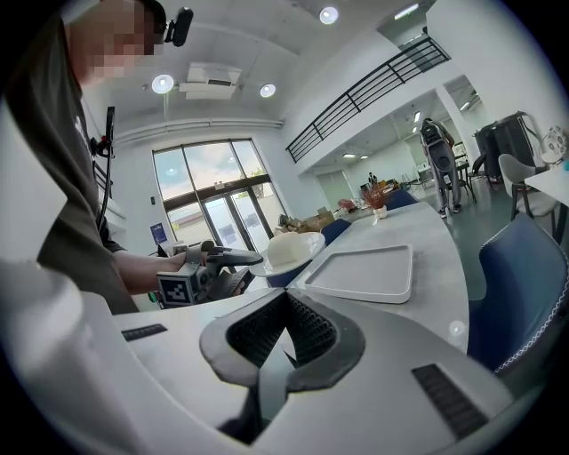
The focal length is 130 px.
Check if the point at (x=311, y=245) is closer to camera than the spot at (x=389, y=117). Yes.
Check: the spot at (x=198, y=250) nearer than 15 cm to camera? No.
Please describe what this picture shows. A wide-angle view from a gripper shows a bright, high-ceilinged room with a long table, blue chairs, large windows, and a person standing at the left with a handheld device.
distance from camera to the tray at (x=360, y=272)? 44 cm.
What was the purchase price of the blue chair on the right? The photo cannot show that.
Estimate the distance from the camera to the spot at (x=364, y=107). 265 cm.
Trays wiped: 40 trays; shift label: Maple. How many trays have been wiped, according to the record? 40 trays.
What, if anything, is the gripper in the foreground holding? The gripper does not appear to be holding anything.
